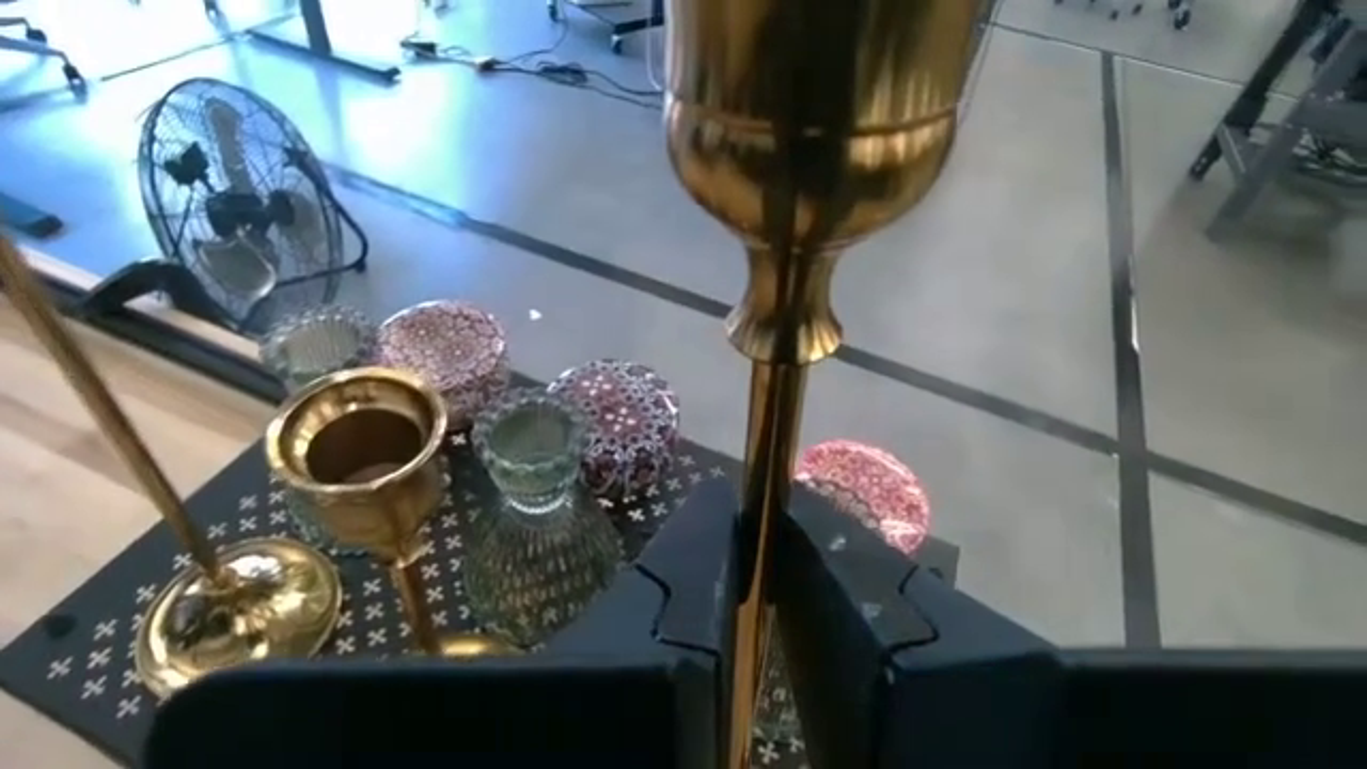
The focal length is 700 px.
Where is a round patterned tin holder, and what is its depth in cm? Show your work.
Location: (624, 396)
Edges: (600, 362), (648, 485)
Span in the image = √((648 - 600)² + (485 - 362)²) = 132 px
Real span ≈ 6.2 cm
Depth = focal length × real span / span in the image = 700 × 6.2 / 132 = 32.9 cm
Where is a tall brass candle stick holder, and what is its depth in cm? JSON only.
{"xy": [814, 84], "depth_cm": 6.6}
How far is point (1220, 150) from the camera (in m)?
3.026
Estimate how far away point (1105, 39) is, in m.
4.093
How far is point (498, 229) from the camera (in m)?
2.243
